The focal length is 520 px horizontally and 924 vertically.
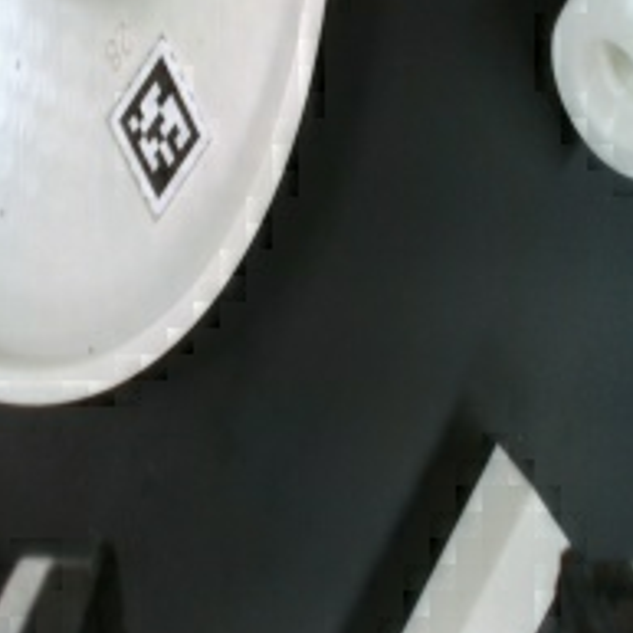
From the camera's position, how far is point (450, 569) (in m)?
0.191

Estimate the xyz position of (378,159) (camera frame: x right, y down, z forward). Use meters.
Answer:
(0.023, -0.033, 0.192)

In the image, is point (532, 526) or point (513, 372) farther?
point (513, 372)

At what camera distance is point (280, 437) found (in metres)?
0.198

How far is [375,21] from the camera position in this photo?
188mm

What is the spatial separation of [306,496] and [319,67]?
0.091 m

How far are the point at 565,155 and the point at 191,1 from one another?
140mm

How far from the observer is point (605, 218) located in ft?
0.658

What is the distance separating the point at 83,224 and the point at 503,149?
0.505 feet

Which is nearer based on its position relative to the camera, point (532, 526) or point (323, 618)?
point (532, 526)

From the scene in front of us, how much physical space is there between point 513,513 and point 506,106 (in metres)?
0.083

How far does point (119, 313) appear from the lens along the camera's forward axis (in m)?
0.187

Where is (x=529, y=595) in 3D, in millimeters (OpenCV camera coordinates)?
(72, 53, 177)

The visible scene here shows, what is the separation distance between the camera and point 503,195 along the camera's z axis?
0.197 metres

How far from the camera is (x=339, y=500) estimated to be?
0.202 meters

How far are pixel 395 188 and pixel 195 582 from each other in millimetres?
115

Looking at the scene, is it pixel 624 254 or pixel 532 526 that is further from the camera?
pixel 624 254

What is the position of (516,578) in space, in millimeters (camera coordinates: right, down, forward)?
(68, 50, 177)

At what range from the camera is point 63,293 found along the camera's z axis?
185 mm

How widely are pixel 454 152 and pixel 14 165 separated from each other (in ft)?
0.517

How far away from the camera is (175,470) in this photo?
0.645 ft
